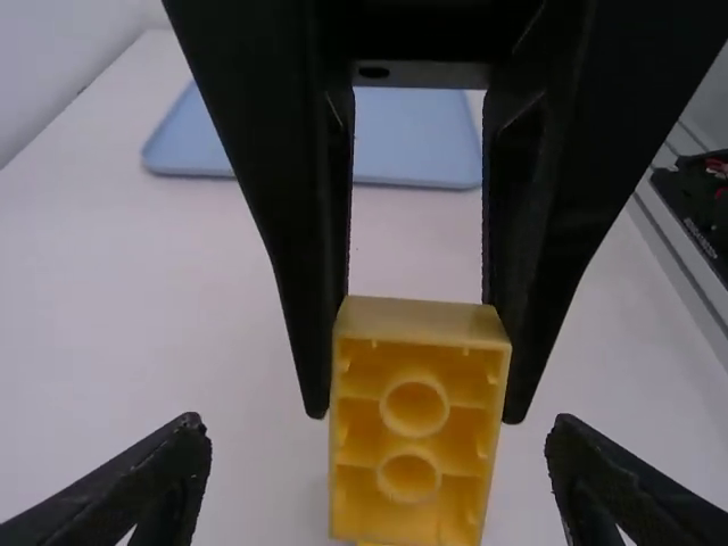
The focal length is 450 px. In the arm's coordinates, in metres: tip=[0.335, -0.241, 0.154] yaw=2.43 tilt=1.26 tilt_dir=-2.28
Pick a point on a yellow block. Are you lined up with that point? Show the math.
Yellow block: pixel (415, 422)
Spot straight below the gripper: (376, 438)
Gap right in the image ~ 0.008 m
Gap up in the image ~ -0.003 m
Image right, in the arm's axes = (cos(yaw), sin(yaw)) = (cos(2.43), sin(2.43)) = (-0.757, 0.653)
Image up, in the arm's axes = (-sin(yaw), cos(yaw)) = (-0.653, -0.757)
Move = gap right * image right + gap up * image up = 0.008 * (-0.757, 0.653) + (-0.003) * (-0.653, -0.757) = (-0.004, 0.007) m
Target = tip + move = (0.335, -0.241) + (-0.004, 0.007) = (0.331, -0.234) m
Distance to move = sqrt((-0.004)**2 + 0.007**2) = 0.008 m
Lined up (within 0.02 m)? 0.008 < 0.02, so yes
